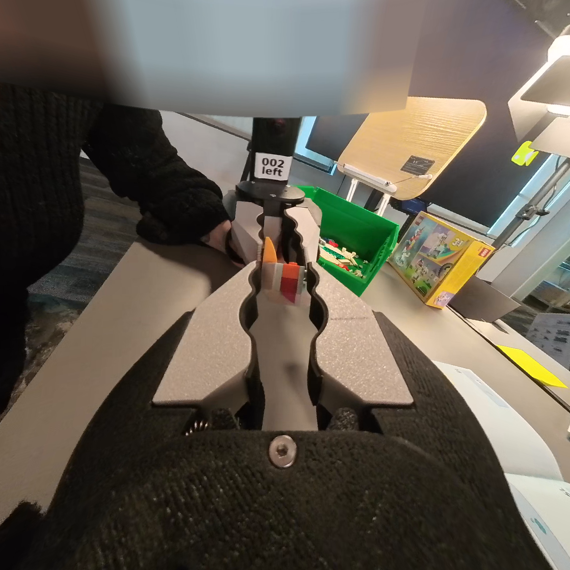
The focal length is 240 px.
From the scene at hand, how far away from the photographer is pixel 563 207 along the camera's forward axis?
3.803 meters

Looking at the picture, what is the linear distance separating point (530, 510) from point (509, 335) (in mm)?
437

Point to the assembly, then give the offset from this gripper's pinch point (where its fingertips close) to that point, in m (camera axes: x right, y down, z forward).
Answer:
[285,282], offset (0.001, 0.012, -0.012)

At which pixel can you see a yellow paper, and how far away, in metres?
(530, 367), 0.402 metres

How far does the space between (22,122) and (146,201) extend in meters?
0.167

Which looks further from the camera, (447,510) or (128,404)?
(128,404)

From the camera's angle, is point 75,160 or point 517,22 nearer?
point 75,160

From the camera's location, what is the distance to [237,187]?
9.65 inches

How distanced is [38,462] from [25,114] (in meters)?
0.227

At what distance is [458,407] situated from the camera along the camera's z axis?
0.062 metres

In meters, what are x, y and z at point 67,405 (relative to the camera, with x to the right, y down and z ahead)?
(-0.126, 0.070, 0.138)

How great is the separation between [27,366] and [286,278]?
0.973 ft

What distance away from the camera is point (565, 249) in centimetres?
377.7

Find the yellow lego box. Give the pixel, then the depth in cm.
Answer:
(438,262), 46.8 cm

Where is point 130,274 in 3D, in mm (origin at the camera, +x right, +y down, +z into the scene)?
(-160, -11, 248)

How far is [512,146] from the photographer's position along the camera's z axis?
1631 millimetres

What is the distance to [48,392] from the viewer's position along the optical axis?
5.52 inches

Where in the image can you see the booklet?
(493, 432)

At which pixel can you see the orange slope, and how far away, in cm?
(269, 250), 14.8 cm

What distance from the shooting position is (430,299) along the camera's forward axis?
0.465m

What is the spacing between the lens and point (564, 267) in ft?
13.949

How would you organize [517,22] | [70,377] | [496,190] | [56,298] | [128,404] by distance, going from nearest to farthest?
[128,404] < [70,377] < [56,298] < [517,22] < [496,190]
